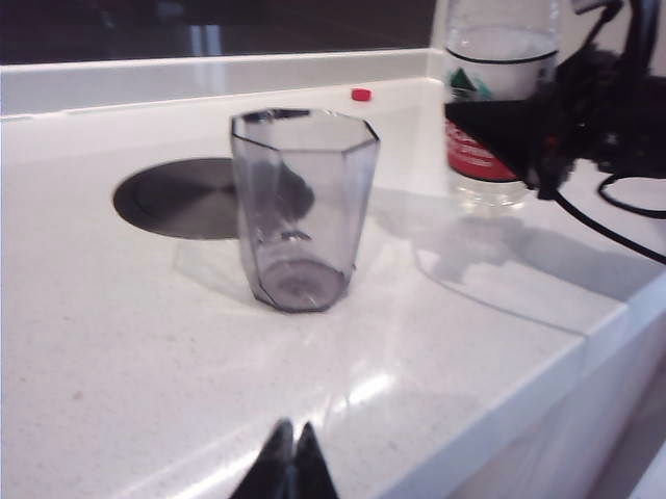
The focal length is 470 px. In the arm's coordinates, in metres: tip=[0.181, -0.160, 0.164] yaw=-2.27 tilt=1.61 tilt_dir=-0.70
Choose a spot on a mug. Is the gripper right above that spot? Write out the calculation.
Mug: at (302, 209)
Where the gripper would land: below the picture
Error right in the picture ≈ -0.013 m
Error up in the picture ≈ 0.164 m
Picture right, in the arm's axes = (cos(yaw), sin(yaw)) = (cos(-2.27), sin(-2.27)) = (-0.644, -0.765)
Picture up, in the arm's axes = (-sin(yaw), cos(yaw)) = (0.765, -0.644)
Move = error right × picture right + error up × picture up = -0.013 × (-0.644, -0.765) + 0.164 × (0.765, -0.644) = (0.134, -0.096) m
New position = tip + move = (0.181, -0.160) + (0.134, -0.096) = (0.315, -0.256) m
Distance to move = √(0.134² + (-0.096)²) = 0.165 m
Lined up (within 0.02 m)? 0.165 ≥ 0.02, so no
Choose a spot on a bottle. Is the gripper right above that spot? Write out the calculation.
Bottle: at (484, 157)
Where the gripper would land: below the picture
Error right in the picture ≈ 0.111 m
Error up in the picture ≈ 0.271 m
Picture right, in the arm's axes = (cos(yaw), sin(yaw)) = (cos(-2.27), sin(-2.27)) = (-0.644, -0.765)
Picture up, in the arm's axes = (-sin(yaw), cos(yaw)) = (0.765, -0.644)
Move = error right × picture right + error up × picture up = 0.111 × (-0.644, -0.765) + 0.271 × (0.765, -0.644) = (0.136, -0.259) m
New position = tip + move = (0.181, -0.160) + (0.136, -0.259) = (0.317, -0.419) m
Distance to move = √(0.136² + (-0.259)²) = 0.293 m
Lined up (within 0.02 m)? 0.293 ≥ 0.02, so no
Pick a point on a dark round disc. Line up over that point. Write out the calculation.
Dark round disc: at (183, 198)
Where the gripper would land: below the picture
Error right in the picture ≈ -0.125 m
Error up in the picture ≈ 0.310 m
Picture right, in the arm's axes = (cos(yaw), sin(yaw)) = (cos(-2.27), sin(-2.27)) = (-0.644, -0.765)
Picture up, in the arm's axes = (-sin(yaw), cos(yaw)) = (0.765, -0.644)
Move = error right × picture right + error up × picture up = -0.125 × (-0.644, -0.765) + 0.310 × (0.765, -0.644) = (0.318, -0.104) m
New position = tip + move = (0.181, -0.160) + (0.318, -0.104) = (0.499, -0.264) m
Distance to move = √(0.318² + (-0.104)²) = 0.335 m
Already lined up (within 0.02 m)? 0.335 ≥ 0.02, so no
